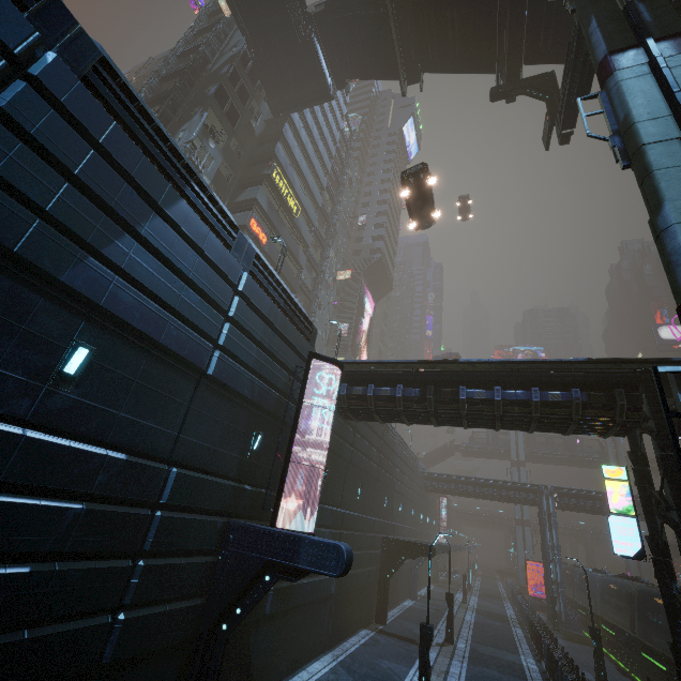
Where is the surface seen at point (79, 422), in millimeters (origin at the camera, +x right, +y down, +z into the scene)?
(-4882, 1533, 6415)

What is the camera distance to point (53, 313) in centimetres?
607

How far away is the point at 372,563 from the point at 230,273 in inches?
814

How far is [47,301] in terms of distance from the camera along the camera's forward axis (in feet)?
19.7

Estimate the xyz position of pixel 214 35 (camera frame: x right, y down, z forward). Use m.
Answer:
(-10.24, -24.81, 27.98)

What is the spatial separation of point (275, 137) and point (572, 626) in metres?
52.8

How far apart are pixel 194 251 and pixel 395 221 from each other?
6478 cm

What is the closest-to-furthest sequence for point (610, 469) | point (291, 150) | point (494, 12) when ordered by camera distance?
point (610, 469), point (494, 12), point (291, 150)

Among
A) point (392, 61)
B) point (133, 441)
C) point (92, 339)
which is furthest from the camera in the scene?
point (392, 61)

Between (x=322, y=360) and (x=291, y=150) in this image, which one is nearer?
(x=322, y=360)

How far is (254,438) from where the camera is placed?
442 inches

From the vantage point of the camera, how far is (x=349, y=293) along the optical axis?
5565cm

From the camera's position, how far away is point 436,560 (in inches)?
1858

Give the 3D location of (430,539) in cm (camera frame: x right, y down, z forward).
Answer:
(1217, 2668, 4595)

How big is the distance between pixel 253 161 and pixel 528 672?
40.8 metres

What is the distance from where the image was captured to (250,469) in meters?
11.0

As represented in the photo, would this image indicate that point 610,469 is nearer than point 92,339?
No

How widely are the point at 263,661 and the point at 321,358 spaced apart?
1048cm

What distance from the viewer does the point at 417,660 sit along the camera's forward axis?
55.3 feet

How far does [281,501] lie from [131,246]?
8.82 metres

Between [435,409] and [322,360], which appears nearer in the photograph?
[322,360]

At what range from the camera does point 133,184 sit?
7.42m

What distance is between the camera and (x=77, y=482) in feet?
20.2
